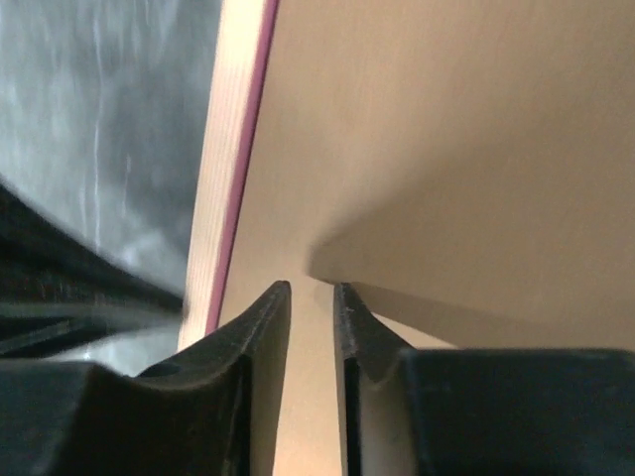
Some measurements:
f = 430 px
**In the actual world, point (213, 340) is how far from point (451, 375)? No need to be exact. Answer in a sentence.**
Going straight from point (213, 340) to point (451, 375) covers 0.07 m.

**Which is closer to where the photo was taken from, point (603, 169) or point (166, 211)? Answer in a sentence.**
Comparing how far point (603, 169) and point (166, 211) are from the camera, the nearer is point (603, 169).

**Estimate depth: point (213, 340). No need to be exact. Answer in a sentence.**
The distance from the camera to point (213, 340) is 0.09 m.

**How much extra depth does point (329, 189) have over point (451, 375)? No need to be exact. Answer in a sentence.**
From the camera, point (329, 189) is more distant than point (451, 375) by 0.11 m.

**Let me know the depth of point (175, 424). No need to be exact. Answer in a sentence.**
The depth of point (175, 424) is 0.05 m.

